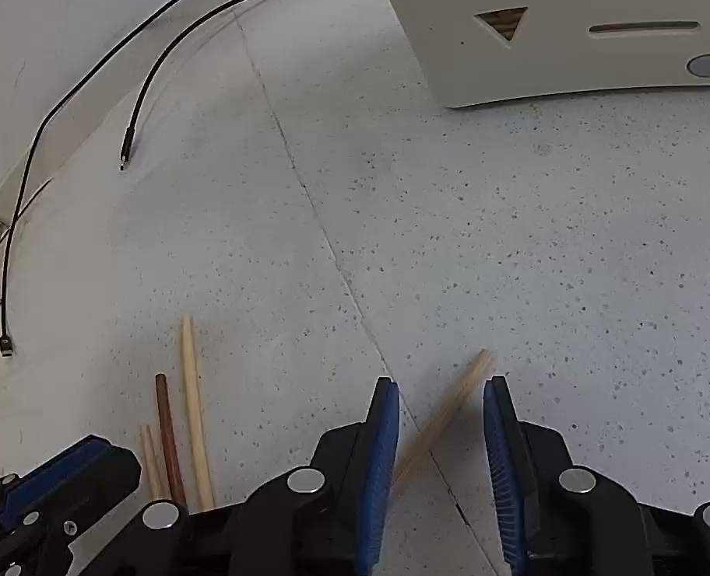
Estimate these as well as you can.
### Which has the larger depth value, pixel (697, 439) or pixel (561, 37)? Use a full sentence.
Ranking pixel (697, 439) and pixel (561, 37) by depth, the farther comes out as pixel (561, 37).

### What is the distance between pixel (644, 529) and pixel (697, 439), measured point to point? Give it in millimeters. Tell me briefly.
The estimated distance from pixel (697, 439) to pixel (644, 529) is 61 mm.

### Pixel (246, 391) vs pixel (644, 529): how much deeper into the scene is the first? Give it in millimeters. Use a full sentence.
The distance from the camera to pixel (246, 391) minus the distance to pixel (644, 529) comes out to 114 mm.

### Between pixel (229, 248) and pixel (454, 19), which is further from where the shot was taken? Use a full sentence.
Comparing pixel (229, 248) and pixel (454, 19), the more distant object is pixel (229, 248).

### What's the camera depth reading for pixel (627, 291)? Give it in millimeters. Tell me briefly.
The picture puts pixel (627, 291) at a depth of 124 mm.

